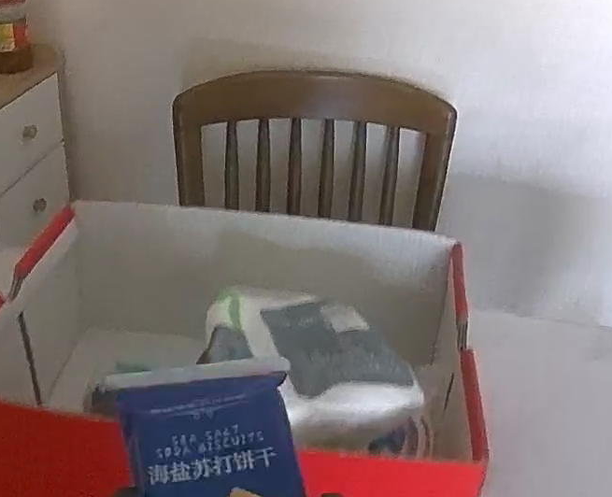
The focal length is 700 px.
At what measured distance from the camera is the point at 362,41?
1.111 meters

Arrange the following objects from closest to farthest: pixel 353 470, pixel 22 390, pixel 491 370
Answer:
pixel 353 470
pixel 22 390
pixel 491 370

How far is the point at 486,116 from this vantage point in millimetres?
1146

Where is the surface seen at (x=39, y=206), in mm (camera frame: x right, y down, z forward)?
(-450, -79, 1127)

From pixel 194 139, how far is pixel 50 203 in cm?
30.6

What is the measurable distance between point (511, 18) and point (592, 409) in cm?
77.0

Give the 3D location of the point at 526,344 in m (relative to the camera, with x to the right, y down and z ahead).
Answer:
(0.180, 0.074, 0.545)

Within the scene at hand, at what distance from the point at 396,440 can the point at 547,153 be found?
958 mm

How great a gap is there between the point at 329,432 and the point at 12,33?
1.021m

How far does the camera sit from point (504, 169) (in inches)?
46.69

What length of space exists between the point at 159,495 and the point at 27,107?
1048 millimetres

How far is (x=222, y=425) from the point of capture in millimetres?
148

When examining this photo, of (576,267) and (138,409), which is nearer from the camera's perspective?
(138,409)

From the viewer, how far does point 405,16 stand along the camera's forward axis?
1082 mm

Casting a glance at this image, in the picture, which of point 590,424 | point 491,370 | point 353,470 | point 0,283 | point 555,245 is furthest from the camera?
point 555,245

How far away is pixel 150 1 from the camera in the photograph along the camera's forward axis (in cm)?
110.9

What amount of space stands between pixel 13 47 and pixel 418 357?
3.017 feet

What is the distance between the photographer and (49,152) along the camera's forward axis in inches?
45.59

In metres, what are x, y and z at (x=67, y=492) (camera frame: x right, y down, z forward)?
(-0.121, 0.124, 0.326)

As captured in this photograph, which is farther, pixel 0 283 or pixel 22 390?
pixel 0 283

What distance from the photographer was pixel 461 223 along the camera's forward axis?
49.00 inches

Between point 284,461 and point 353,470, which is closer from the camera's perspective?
point 284,461

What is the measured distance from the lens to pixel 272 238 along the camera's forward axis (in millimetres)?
475
